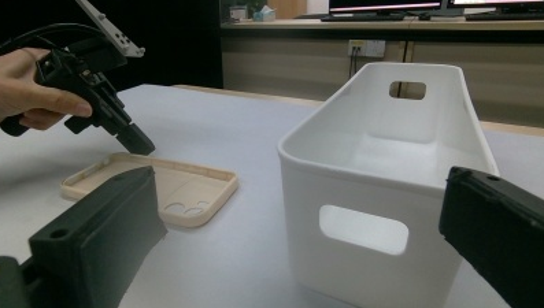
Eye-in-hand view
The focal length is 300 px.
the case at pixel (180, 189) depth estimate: 30 centimetres
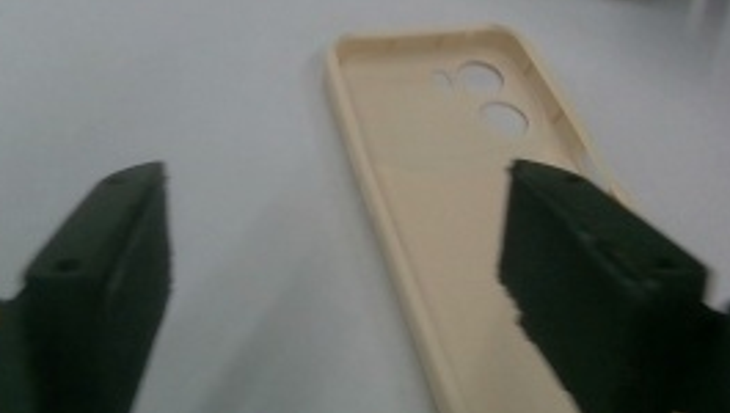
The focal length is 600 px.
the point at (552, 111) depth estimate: 23 centimetres
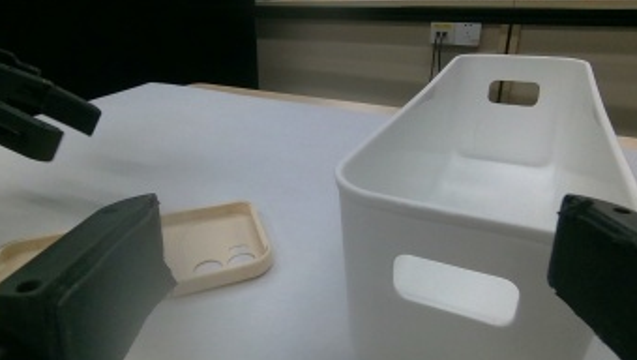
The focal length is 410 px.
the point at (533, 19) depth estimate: 102 centimetres
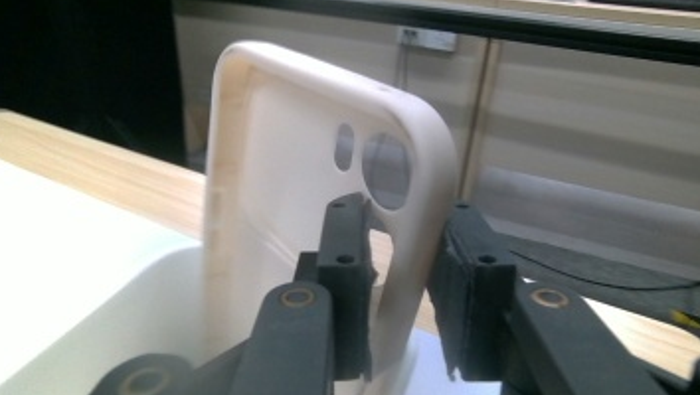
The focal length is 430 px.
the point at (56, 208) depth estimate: 34 centimetres
